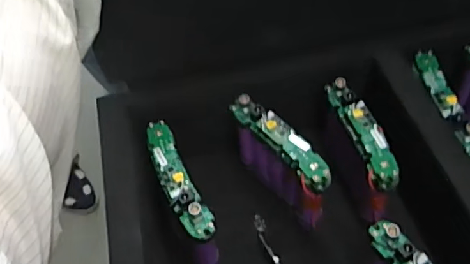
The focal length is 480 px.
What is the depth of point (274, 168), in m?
0.44
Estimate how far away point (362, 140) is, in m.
0.44
